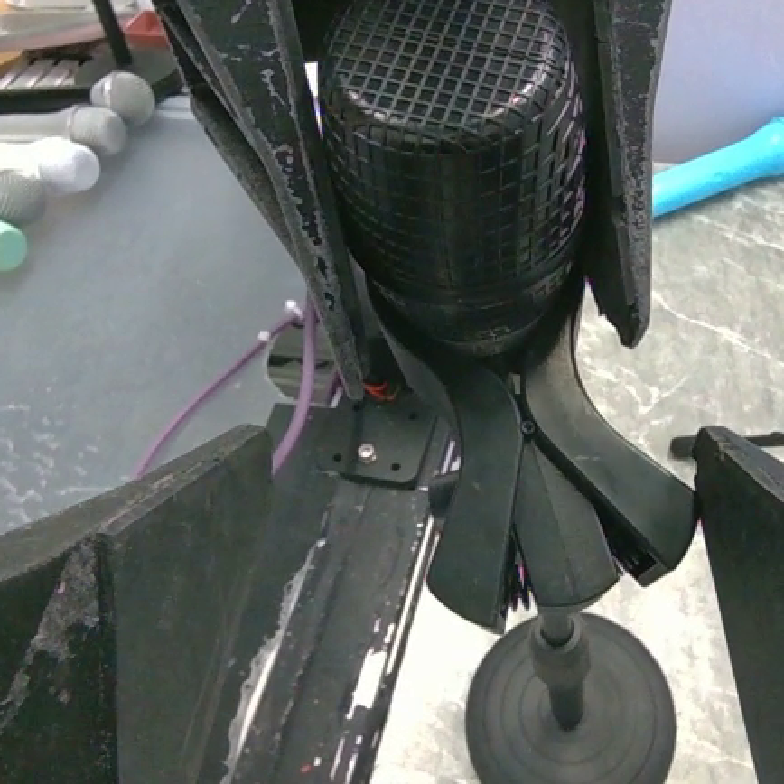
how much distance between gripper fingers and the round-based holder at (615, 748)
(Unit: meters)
0.328 meters
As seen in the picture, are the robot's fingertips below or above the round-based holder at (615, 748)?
above
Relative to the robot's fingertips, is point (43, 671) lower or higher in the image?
lower
